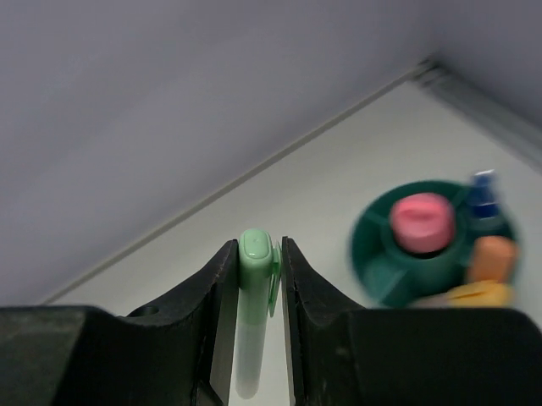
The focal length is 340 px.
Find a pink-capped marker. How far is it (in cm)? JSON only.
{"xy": [422, 220], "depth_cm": 26.3}
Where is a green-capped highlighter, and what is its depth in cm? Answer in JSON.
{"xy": [258, 257], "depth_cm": 13.6}
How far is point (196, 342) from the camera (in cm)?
7.0
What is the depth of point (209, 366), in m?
0.081
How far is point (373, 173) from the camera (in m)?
0.510
